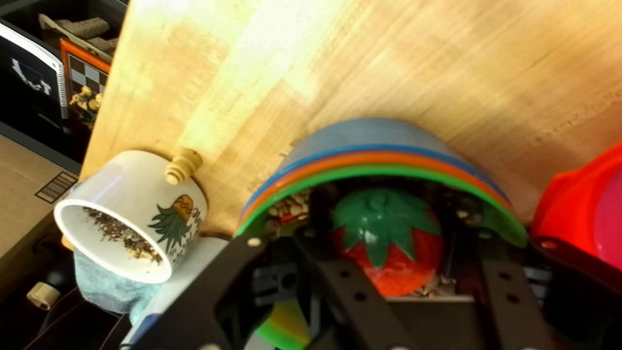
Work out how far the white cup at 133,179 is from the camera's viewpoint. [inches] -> Roughly 8.7 inches
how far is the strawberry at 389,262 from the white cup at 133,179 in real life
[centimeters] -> Roughly 16.7 centimeters
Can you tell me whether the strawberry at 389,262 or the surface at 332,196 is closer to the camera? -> The strawberry at 389,262
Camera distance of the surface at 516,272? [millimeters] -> Roughly 96 millimeters
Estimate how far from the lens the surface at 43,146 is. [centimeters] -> Roughly 82.9 centimeters
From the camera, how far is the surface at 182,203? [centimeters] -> Roughly 23.2 centimeters
